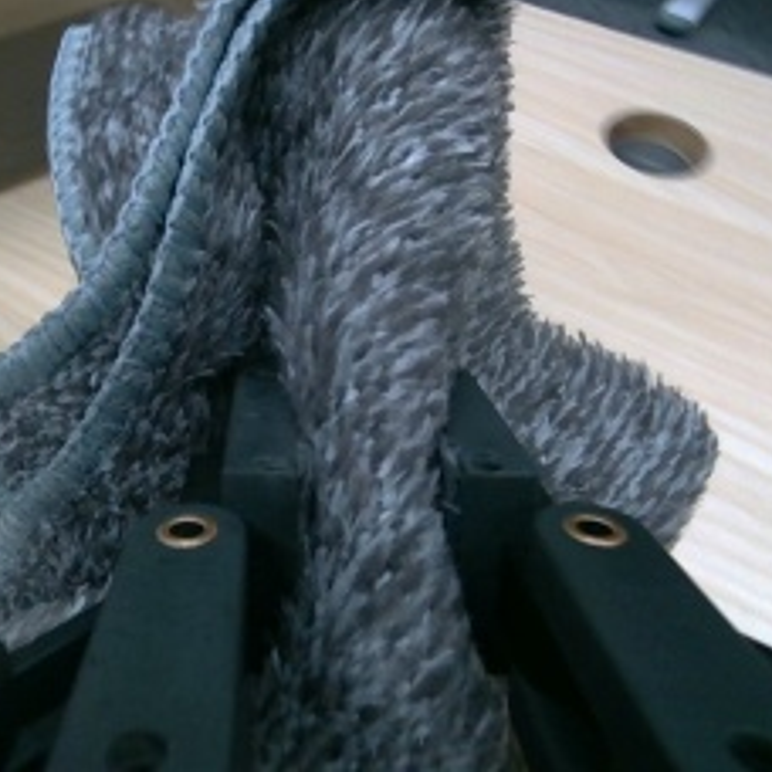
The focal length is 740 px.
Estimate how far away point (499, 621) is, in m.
0.08
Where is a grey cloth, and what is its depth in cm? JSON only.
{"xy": [380, 265], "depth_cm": 8.6}
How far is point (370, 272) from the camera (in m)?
0.09
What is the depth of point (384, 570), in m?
0.07
